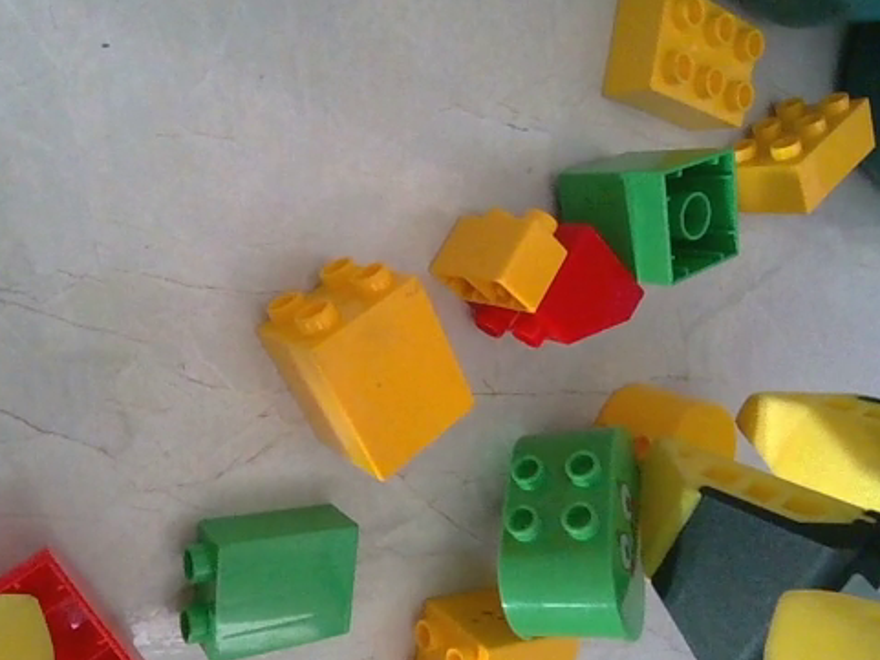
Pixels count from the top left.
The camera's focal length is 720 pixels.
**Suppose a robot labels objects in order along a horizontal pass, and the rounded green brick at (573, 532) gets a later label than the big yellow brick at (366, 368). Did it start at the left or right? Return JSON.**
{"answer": "left"}

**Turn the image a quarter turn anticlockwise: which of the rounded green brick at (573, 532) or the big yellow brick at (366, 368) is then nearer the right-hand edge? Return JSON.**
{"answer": "the rounded green brick"}

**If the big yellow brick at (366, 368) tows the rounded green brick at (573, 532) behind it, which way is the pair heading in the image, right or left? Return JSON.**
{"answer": "left"}

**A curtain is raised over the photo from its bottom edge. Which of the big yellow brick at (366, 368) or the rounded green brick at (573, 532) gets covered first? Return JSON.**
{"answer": "the rounded green brick"}

